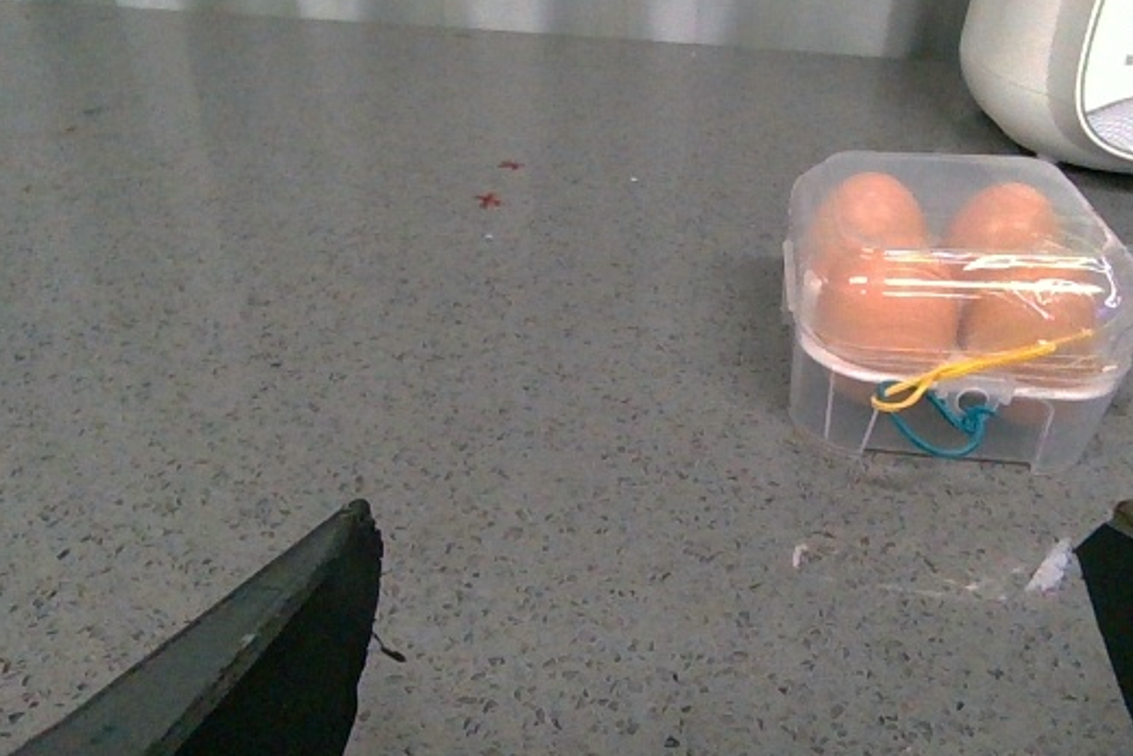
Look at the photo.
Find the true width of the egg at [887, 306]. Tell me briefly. 4.0 centimeters wide.
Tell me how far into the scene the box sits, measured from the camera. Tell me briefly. It's 24.5 centimeters away.
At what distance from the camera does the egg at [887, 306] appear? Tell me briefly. I'd say 24.5 centimeters.
